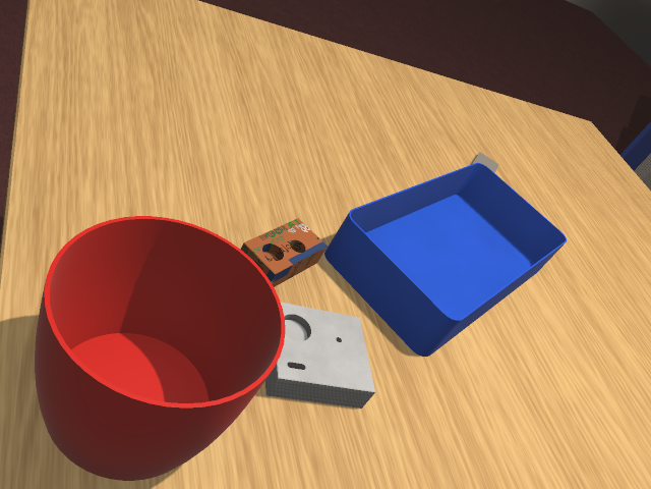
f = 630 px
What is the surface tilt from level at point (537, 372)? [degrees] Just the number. 0
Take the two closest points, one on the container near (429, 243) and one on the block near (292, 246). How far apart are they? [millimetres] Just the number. 14
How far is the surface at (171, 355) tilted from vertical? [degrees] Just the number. 90
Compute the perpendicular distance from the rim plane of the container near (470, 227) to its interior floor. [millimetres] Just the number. 52
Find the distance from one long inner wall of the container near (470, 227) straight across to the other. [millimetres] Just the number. 139
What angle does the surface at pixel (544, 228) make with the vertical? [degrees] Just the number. 0
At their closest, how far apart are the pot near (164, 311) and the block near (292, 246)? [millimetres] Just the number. 98
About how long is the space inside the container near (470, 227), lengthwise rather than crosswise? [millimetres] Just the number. 276
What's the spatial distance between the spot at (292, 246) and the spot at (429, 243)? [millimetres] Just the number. 193
